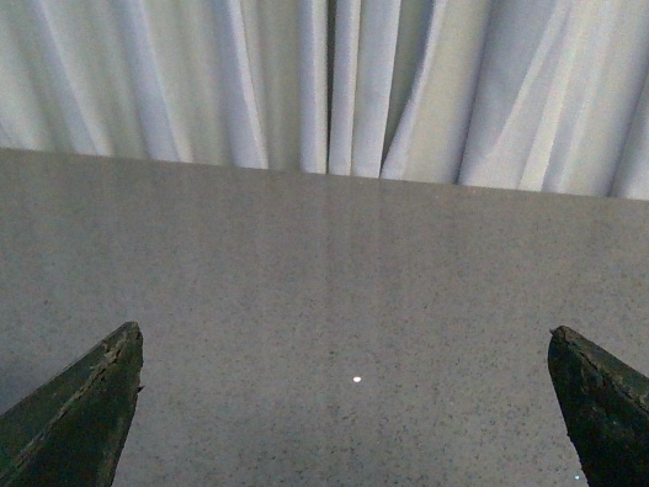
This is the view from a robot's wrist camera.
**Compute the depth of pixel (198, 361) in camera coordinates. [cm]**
40.4

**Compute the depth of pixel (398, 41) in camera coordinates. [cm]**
56.2

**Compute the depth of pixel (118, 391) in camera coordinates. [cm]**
8.6

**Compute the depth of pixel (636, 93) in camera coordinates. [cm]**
56.3

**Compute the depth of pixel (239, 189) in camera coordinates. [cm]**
65.9

